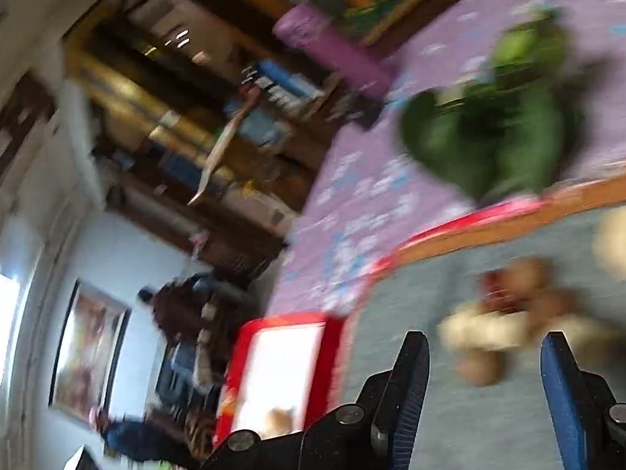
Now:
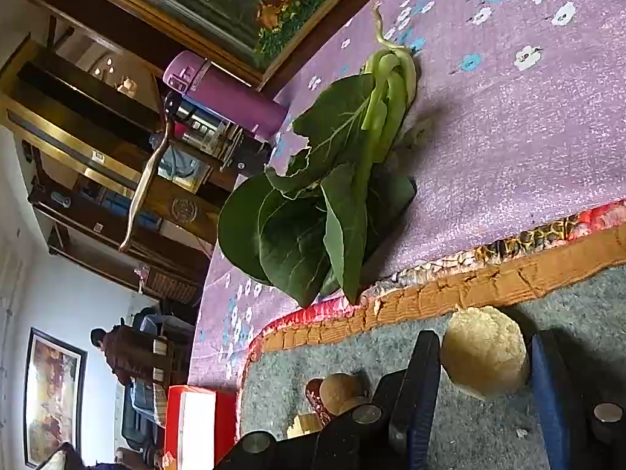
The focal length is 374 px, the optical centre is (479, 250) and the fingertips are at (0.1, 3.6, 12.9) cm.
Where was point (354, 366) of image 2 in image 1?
[534, 256]
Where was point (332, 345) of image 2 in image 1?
[504, 243]
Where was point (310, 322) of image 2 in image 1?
[474, 225]
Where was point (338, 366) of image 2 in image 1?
[512, 259]
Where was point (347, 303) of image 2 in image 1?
[528, 202]
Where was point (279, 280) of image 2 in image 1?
[455, 178]
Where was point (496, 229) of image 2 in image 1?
out of view
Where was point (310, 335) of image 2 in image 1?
[473, 237]
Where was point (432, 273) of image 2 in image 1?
[624, 167]
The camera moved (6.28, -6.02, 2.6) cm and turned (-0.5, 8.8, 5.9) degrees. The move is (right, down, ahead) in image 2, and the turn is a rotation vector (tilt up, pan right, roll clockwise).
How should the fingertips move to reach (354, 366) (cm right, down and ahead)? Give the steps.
Match in image 1: (534, 256)
Lens distortion: too large to triangulate
Depth by eye ≈ 17.8 cm
Right of the camera ≈ -6.4 cm
Down from the camera ≈ 6.0 cm
Offset = (right, down, depth) − fingertips = (-6.4, 6.0, 17.8) − (0.1, 3.6, 12.9) = (-6.5, 2.4, 4.9) cm
Between the fingers? no
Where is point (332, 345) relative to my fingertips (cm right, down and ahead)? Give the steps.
Match in image 1: (504, 243)
Lens distortion: too large to triangulate
Depth by eye ≈ 19.7 cm
Right of the camera ≈ -8.4 cm
Down from the camera ≈ 5.5 cm
Offset = (right, down, depth) − fingertips = (-8.4, 5.5, 19.7) − (0.1, 3.6, 12.9) = (-8.5, 1.9, 6.8) cm
Between the fingers? no
